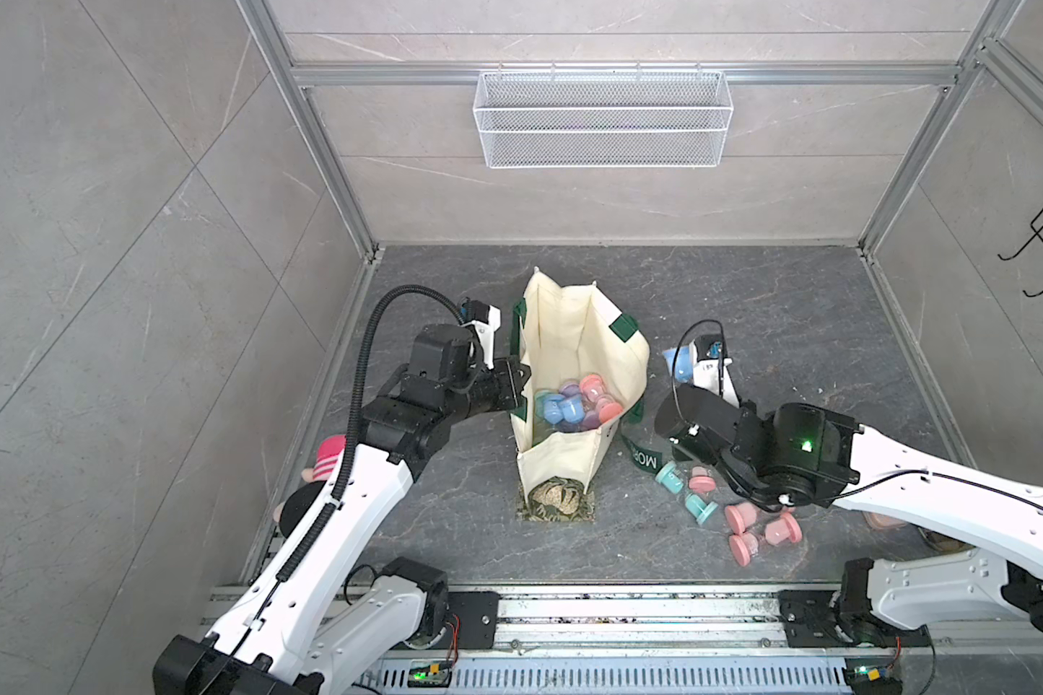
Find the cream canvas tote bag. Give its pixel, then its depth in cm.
(571, 330), 96.2 cm
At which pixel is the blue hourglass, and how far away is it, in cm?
(573, 408), 86.4 cm
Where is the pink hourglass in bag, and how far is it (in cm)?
(593, 387), 91.5 cm
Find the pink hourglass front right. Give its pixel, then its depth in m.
(786, 529), 0.816 m
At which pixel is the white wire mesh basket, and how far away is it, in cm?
(678, 124), 90.3 cm
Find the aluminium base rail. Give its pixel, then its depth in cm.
(577, 642), 74.4 cm
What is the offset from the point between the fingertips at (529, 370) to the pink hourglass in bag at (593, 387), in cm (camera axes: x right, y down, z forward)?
9.5, 5.1, 13.7
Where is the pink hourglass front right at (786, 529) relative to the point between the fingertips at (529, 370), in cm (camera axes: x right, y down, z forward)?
39.4, 25.2, 3.8
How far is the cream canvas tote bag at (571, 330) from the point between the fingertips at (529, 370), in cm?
19.7
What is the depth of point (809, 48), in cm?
91.7
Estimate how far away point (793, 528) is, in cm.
80.4
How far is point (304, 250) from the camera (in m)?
1.013
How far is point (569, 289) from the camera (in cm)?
86.2
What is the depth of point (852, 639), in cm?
72.3
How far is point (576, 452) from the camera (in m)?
0.736
